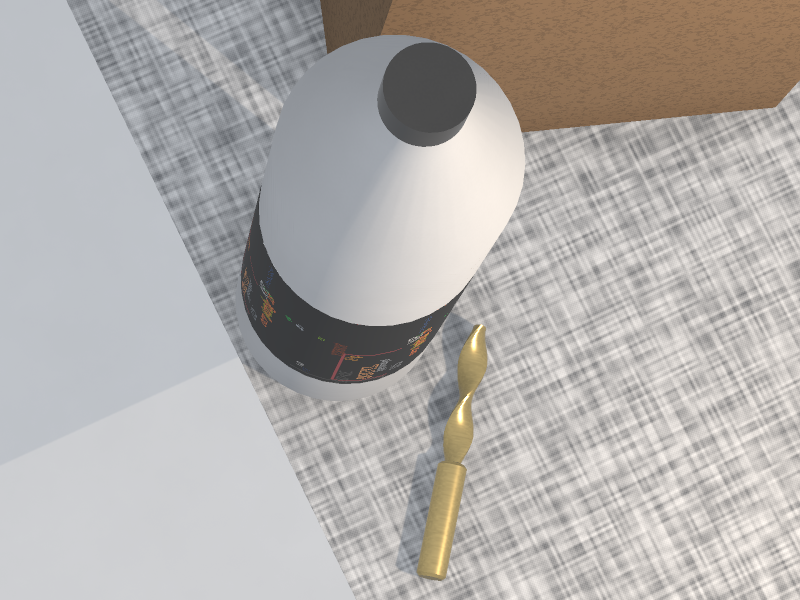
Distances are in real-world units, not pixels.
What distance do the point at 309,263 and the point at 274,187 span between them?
0.102 ft

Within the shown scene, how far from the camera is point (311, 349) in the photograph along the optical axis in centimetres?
99.8

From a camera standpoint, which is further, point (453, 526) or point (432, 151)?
point (453, 526)

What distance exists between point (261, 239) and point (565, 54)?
15.9 centimetres

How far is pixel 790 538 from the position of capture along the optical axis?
1.097 meters

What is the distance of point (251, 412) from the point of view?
184.9 cm

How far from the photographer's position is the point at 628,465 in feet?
3.595

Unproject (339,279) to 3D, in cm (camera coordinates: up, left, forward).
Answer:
(0.7, 2.1, 88.1)

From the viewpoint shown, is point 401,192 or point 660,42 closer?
point 401,192

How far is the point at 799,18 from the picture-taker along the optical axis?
1010 millimetres

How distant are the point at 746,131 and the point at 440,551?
0.241 meters

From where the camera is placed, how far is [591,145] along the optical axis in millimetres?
1126

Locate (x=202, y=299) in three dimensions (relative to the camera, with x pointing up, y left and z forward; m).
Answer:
(0.000, 0.146, 1.863)

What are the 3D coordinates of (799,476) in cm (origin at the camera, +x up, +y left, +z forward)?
(-7.8, -17.6, 110.4)

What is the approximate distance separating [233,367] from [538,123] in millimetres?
775

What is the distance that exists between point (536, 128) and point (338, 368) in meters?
0.170

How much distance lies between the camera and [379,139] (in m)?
0.817

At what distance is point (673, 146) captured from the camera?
1.130m

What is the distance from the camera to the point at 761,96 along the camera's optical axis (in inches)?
44.04

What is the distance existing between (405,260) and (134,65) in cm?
29.5

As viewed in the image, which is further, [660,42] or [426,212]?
[660,42]
